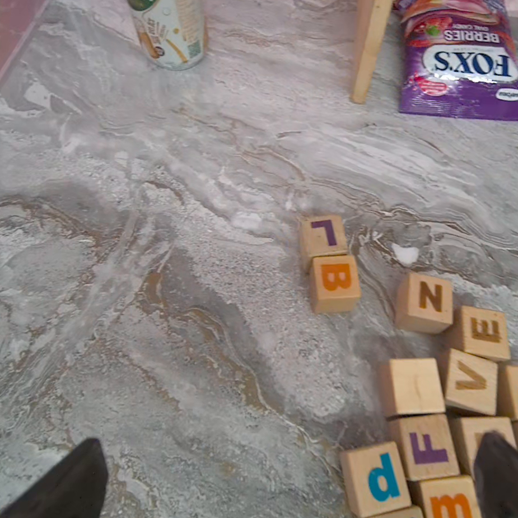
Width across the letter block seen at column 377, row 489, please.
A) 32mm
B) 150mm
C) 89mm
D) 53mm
A
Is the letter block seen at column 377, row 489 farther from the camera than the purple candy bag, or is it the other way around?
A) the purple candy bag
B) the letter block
A
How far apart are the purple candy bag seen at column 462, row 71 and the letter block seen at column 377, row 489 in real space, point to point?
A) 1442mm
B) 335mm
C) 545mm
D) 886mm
B
